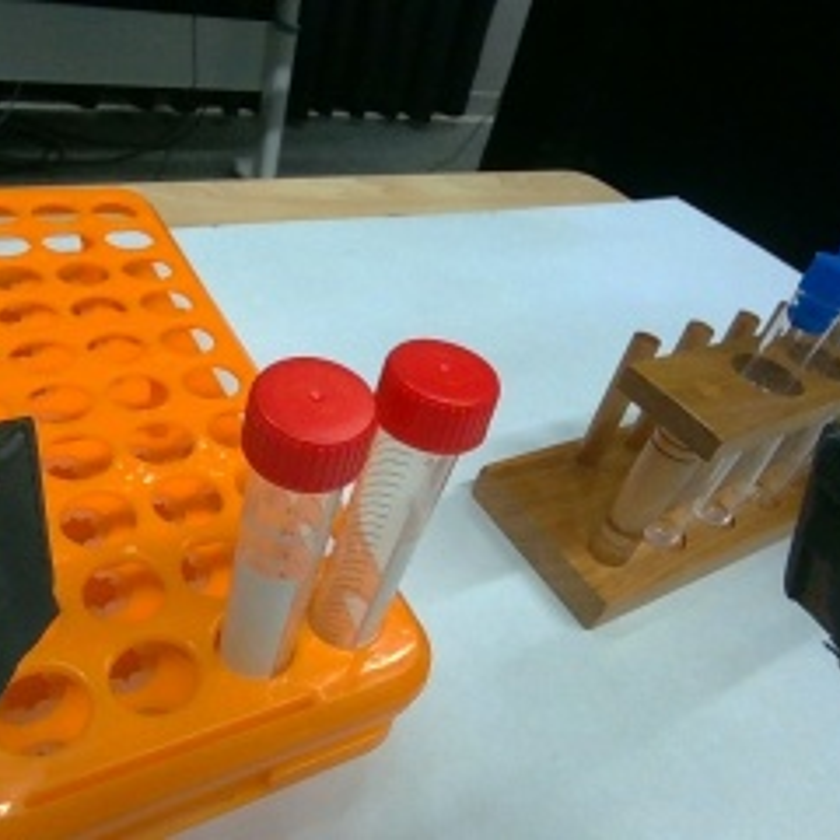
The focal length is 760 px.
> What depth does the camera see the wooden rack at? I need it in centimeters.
27.7 centimeters.
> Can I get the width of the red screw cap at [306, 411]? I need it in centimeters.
2.0 centimeters.
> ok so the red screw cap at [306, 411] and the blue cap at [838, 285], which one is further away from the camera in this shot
The blue cap.
